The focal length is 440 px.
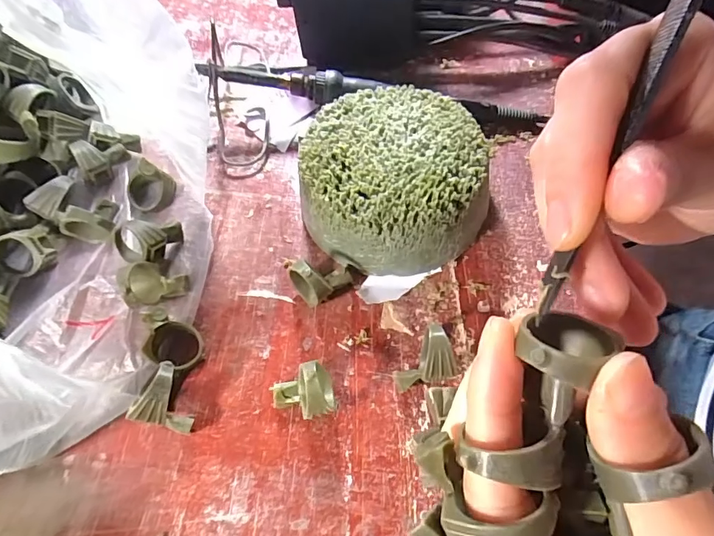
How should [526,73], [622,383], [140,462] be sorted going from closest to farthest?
[622,383]
[140,462]
[526,73]

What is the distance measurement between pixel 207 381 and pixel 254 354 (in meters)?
0.026

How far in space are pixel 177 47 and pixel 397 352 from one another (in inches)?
7.24

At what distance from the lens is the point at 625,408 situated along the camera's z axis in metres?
0.088

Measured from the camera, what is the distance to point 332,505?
0.196m

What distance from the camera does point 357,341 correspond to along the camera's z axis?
0.756 feet

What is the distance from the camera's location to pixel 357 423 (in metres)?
0.211

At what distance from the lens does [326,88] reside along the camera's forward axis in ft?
0.909

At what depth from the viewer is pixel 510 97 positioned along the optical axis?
1.000ft

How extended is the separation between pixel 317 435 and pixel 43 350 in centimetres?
15.0

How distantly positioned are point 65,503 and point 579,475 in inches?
8.53

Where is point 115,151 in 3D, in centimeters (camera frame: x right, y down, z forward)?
(-14.5, -7.1, 28.3)

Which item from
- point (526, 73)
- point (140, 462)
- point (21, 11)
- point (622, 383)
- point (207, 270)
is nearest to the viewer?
point (622, 383)

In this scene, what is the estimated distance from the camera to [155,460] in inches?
8.39

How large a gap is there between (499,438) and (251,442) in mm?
144

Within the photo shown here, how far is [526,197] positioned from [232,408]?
8.06 inches

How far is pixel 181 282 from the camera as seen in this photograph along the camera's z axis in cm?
24.7

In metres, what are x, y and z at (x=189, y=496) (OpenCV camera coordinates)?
(-0.074, 0.102, 0.204)

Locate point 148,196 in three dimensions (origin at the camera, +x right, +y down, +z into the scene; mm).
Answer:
(-129, -45, 288)

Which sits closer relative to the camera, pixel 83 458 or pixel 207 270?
pixel 83 458

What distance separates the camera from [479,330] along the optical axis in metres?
0.227

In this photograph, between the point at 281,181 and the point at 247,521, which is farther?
the point at 281,181

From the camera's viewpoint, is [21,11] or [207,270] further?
[207,270]
